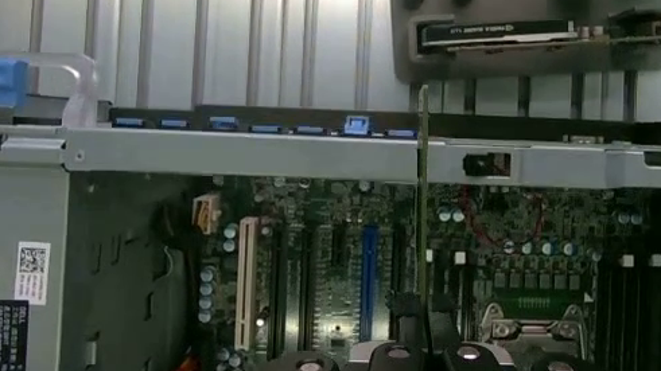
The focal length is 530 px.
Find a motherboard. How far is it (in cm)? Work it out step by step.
Location: (304, 260)
Opposite edges: (198, 281), (649, 259)
Size in the image = √((649 - 198)² + (281 - 259)²) = 452 px
Real size ≈ 30.5 cm
Distance from the camera = focal length × real size / size in the image = 530 × 30.5 / 452 = 35.8 cm
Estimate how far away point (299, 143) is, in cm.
21.7
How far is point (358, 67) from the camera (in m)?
0.387
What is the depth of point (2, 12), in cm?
37.7
